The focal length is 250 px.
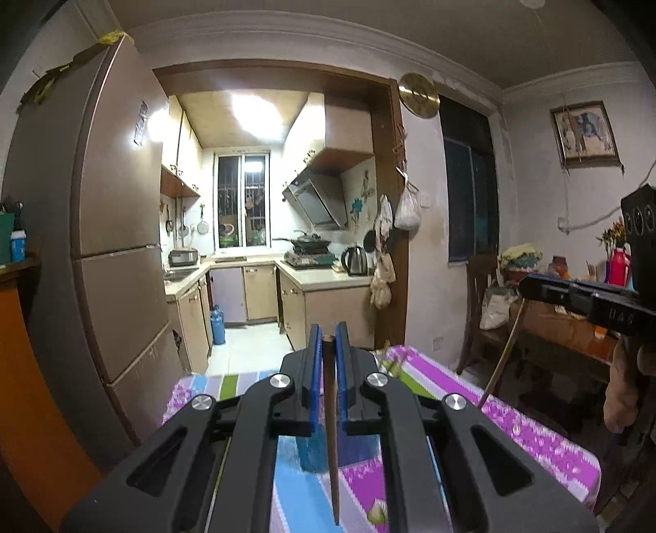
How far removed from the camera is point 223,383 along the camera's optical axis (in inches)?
23.74

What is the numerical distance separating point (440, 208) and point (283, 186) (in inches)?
83.47

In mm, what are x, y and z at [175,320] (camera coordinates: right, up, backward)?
(-951, -298, -1331)

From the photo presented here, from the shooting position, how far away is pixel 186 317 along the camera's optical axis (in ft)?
4.81

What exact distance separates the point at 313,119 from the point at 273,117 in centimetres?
82.9

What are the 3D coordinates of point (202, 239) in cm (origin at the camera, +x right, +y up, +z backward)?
(-165.1, 42.3, -297.6)

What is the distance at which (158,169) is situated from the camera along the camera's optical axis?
83.2 centimetres

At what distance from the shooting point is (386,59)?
4.007ft

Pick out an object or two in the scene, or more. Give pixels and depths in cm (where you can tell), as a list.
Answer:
- table (533, 435)
- cup (312, 455): 32.7 cm
- chopstick (331, 427)
- fridge (119, 230): 56.9 cm

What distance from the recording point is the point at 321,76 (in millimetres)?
1164

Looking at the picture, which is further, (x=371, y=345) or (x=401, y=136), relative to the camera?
(x=371, y=345)

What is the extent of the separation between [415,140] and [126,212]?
61.22 inches

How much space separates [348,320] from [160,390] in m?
1.25

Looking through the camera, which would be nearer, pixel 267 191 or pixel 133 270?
pixel 133 270

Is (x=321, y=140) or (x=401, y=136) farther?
(x=321, y=140)

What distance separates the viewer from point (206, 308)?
2205mm

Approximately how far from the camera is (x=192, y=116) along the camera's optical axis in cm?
183.3

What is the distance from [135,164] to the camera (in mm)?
624
